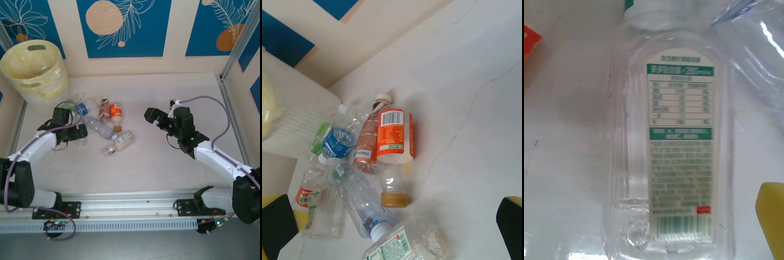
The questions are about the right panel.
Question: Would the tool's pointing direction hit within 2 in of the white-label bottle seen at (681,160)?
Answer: yes

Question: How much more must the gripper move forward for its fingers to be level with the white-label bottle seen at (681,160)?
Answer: ~0.6 in

